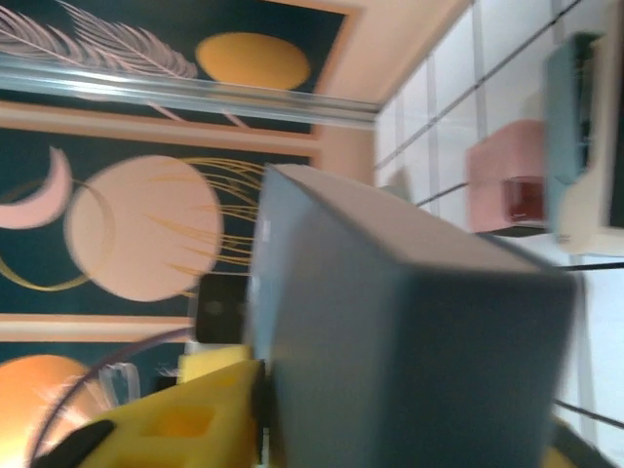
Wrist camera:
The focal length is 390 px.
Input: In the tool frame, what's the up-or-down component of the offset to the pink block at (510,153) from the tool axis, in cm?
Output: 0.4 cm up.
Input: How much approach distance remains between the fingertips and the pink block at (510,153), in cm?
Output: 20.6 cm.
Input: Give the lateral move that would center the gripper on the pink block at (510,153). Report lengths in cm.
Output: 14.0 cm to the right.
